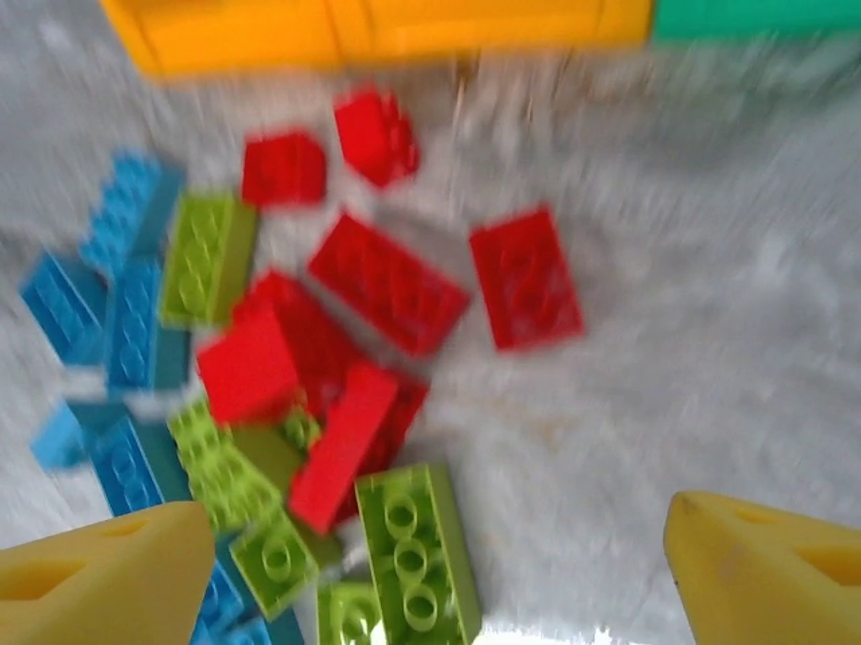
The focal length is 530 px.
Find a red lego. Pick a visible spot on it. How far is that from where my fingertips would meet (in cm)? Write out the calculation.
Where the fingertips would meet: pixel (438, 521), depth ≈ 9.3 cm
Red lego: pixel (528, 288), depth ≈ 19.4 cm
Forward = object depth − fingertip depth = 19.4 − 9.3 = 10.1 cm
Right of the fingertips ≈ 3.4 cm
Down from the fingertips ≈ -4.8 cm
Distance = √(forward² + right² + down²) = √(10.1² + 3.4² + (-4.8)²) = 11.7 cm
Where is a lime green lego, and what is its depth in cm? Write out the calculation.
Pixel: (207, 265)
Opposite edges: (197, 324), (220, 195)
Apparent size = √((220 − 197)² + (324 − 195)²) = 131 px
Real size ≈ 6.1 cm
Depth = focal length × real size / apparent size = 530 × 6.1 / 131 = 24.7 cm
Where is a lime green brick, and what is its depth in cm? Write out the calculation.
Pixel: (279, 556)
Opposite edges: (256, 524), (307, 585)
Apparent size = √((307 − 256)² + (585 − 524)²) = 80 px
Real size ≈ 3.2 cm
Depth = focal length × real size / apparent size = 530 × 3.2 / 80 = 21.2 cm
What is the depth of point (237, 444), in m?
0.207
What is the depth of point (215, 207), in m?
0.248
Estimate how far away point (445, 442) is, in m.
0.214
